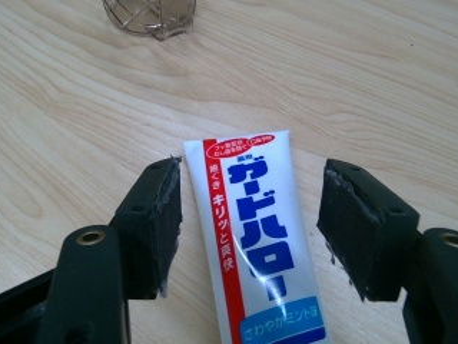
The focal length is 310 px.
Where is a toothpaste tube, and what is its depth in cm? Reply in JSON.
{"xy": [239, 166], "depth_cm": 15.5}
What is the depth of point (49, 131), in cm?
19.0
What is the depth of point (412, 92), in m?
0.21
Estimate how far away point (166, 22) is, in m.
0.23
